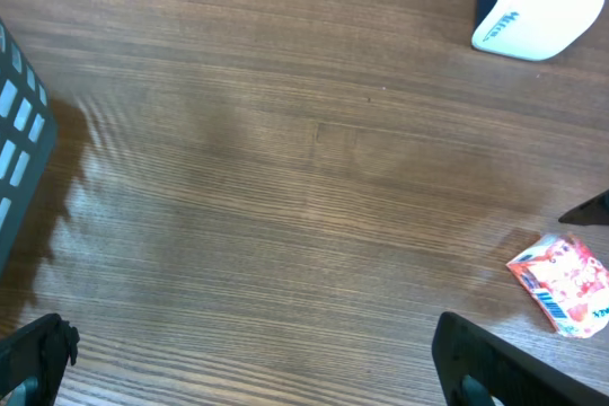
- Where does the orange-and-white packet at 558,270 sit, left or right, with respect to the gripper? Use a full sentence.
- The orange-and-white packet at 558,270 is positioned to the gripper's right.
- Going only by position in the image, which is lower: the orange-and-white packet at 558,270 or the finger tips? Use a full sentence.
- In the image, the finger tips appear lower than the orange-and-white packet at 558,270.
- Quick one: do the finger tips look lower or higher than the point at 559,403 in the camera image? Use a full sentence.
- The finger tips are higher in the camera image.
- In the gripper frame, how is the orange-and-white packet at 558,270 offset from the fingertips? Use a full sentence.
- The fingertips will meet the orange-and-white packet at 558,270 after a gripper-frame move of 248 millimeters to the right, 104 millimeters down and 169 millimeters forward.
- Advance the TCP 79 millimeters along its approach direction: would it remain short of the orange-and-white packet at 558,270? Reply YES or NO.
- YES
